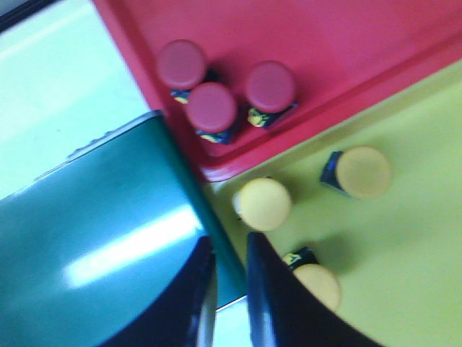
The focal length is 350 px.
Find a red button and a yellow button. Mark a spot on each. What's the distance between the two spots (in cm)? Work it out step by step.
Red button: at (182, 61), depth ~ 26.3 cm
Yellow button: at (363, 169), depth ~ 24.8 cm
Difference across the image ~ 15.0 cm
Depth difference = 26.3 - 24.8 = 1.5 cm
Total distance = sqrt(difference across the image**2 + depth difference**2) = sqrt(15.0**2 + 1.5**2) = 15.1 cm
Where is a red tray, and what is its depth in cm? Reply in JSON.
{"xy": [354, 52], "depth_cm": 32.8}
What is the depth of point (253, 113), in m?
0.295
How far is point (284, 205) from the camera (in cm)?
25.1
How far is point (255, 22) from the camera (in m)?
0.338
